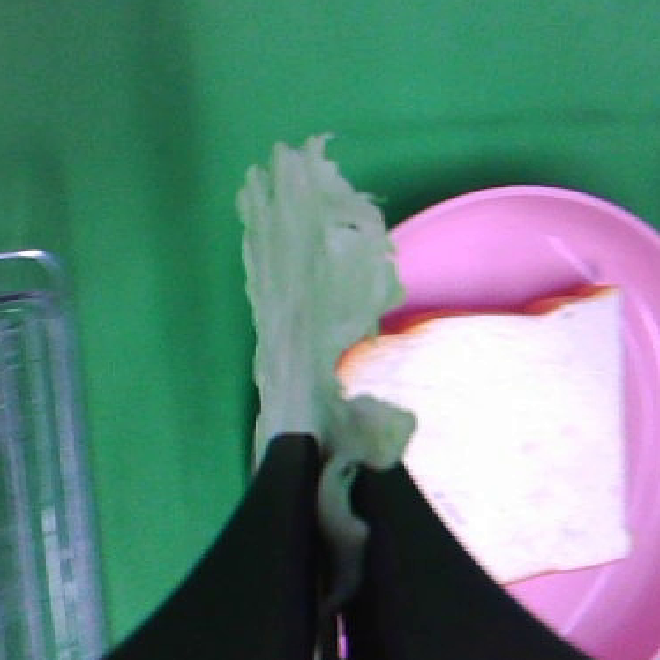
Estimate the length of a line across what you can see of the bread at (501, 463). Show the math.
True size ~ 10.1 cm
Edges: (475, 314), (521, 577)
Size in the image = sqrt((521 - 475)**2 + (577 - 314)**2) = 267 px
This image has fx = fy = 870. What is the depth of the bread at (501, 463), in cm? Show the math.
Distance = focal length * true size / size in the image = 870 * 10.1 / 267 = 32.9 cm
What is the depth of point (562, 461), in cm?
33.5
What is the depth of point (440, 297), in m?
0.331
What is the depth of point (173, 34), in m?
0.302
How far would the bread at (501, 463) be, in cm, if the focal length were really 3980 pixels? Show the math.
Distance = focal length * true size / size in the image = 3980 * 10.1 / 267 = 150.6 cm
